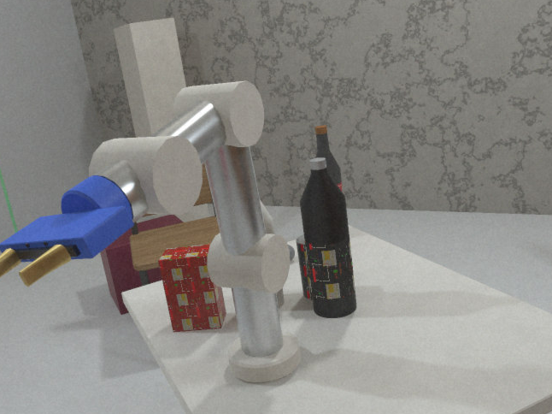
lens-to-spot at pixel (255, 312) distance (centimeters) = 95
distance camera to the bottle near (327, 244) (centimeters) = 109
the box near (190, 289) compared to the spot at pixel (234, 263), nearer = spot at pixel (234, 263)
the spot at pixel (277, 404) depth estimate (centimeters) = 90
the spot at pixel (386, 347) camera depth (centimeters) = 101
the spot at pixel (231, 331) observed depth (centimeters) = 114
